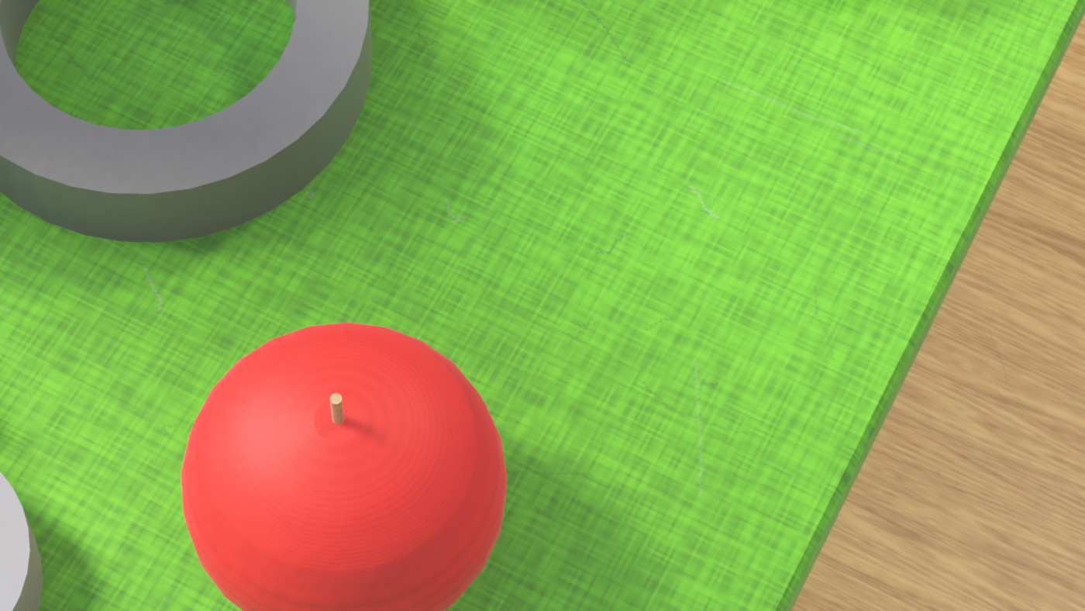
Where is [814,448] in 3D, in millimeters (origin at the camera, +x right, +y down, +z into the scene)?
(67, 35, 587)

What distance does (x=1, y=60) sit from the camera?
1.985 ft

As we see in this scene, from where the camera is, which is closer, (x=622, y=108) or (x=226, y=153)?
(x=226, y=153)

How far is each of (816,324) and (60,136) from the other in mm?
195

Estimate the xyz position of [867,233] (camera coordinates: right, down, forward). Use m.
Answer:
(0.084, -0.019, 0.617)

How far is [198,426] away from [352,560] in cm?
5.0

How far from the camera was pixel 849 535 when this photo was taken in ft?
4.423

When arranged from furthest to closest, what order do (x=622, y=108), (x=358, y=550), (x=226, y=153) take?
(x=622, y=108)
(x=226, y=153)
(x=358, y=550)

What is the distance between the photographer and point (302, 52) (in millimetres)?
609

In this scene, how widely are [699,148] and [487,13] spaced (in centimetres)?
7.0

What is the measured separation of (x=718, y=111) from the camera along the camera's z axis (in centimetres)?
63.3

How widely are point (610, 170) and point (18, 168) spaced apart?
0.494 feet

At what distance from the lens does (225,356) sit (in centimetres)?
59.4

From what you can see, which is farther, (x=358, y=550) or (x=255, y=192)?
(x=255, y=192)

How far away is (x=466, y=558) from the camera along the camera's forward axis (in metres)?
0.525

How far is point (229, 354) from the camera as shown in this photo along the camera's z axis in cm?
59.4

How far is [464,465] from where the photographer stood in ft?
1.705

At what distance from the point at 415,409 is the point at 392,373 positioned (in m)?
0.010

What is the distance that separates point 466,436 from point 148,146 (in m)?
0.128

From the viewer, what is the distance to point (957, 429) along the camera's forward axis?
1.382m

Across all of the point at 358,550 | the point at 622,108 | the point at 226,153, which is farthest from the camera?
the point at 622,108

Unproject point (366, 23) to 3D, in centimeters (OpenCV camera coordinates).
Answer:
(-4.5, -7.2, 61.4)
